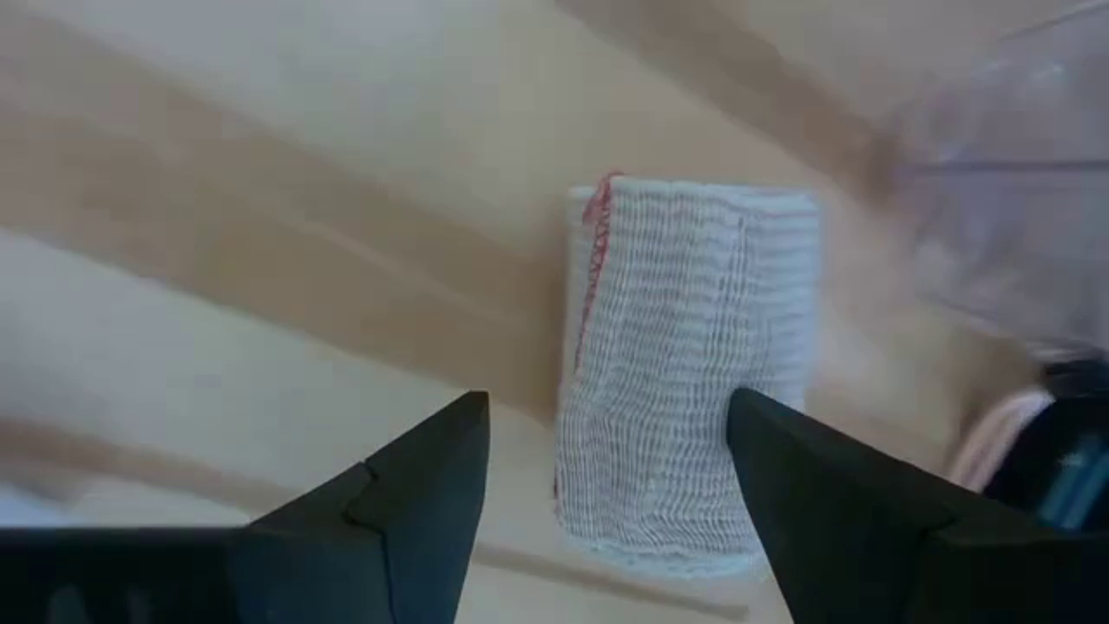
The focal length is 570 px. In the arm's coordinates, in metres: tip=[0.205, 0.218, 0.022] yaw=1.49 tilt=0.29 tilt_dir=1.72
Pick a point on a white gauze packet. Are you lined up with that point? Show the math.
White gauze packet: pixel (683, 375)
Where the gripper would land: (608, 406)
Error right in the picture: about 0.013 m
Error up in the picture: about 0.008 m
Picture right, in the arm's axes = (cos(yaw), sin(yaw)) = (cos(1.49), sin(1.49)) = (0.081, 0.997)
Picture up, in the arm's axes = (-sin(yaw), cos(yaw)) = (-0.997, 0.081)
Move = error right * picture right + error up * picture up = 0.013 * (0.081, 0.997) + 0.008 * (-0.997, 0.081) = (-0.007, 0.014) m
Goal = tip + move = (0.205, 0.218) + (-0.007, 0.014) = (0.198, 0.232) m
Length of the move = sqrt((-0.007)^2 + 0.014^2) = 0.016 m
Lined up (within 0.02 m)? 0.016 < 0.02, so yes
